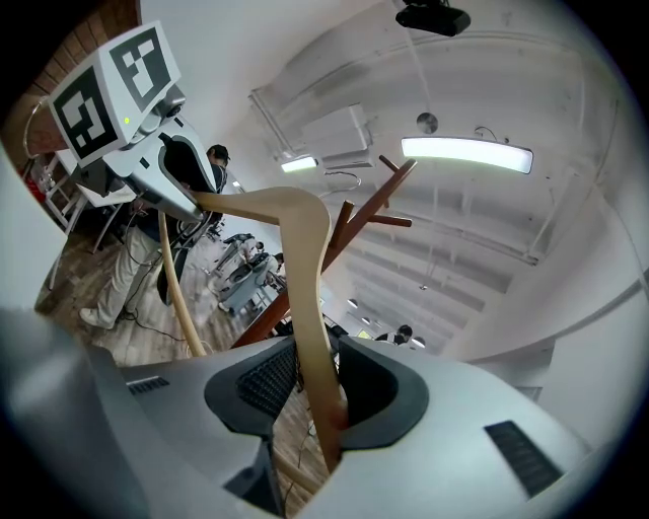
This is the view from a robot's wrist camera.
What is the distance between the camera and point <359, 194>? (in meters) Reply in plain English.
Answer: Looks like 2.88 m.
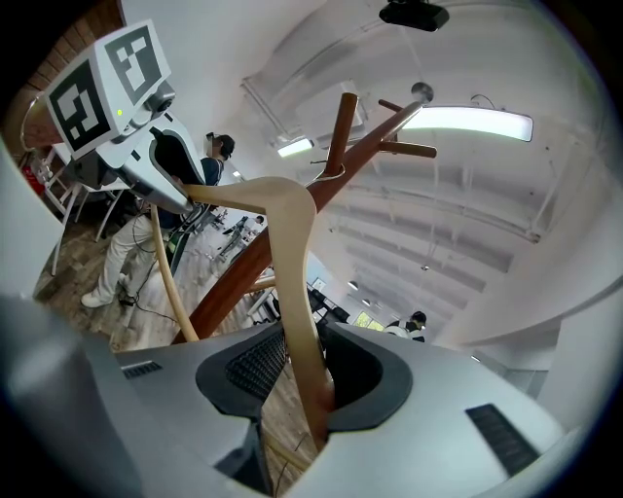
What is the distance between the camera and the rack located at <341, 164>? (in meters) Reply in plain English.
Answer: Looks like 0.15 m.
